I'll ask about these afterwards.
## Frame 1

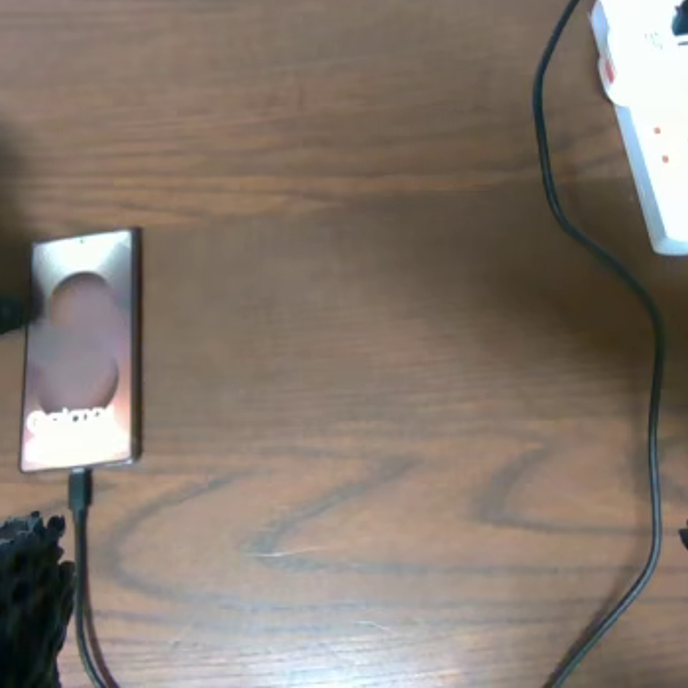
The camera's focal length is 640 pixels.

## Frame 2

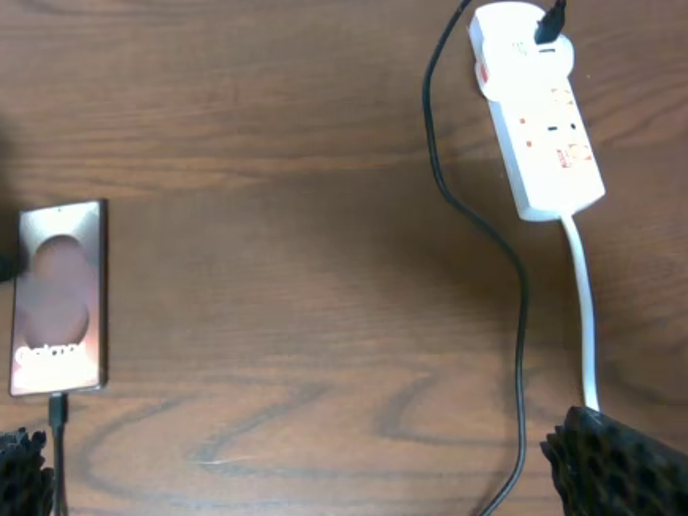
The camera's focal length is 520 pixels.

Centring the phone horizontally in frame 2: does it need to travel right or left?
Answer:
right
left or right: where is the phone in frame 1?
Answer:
left
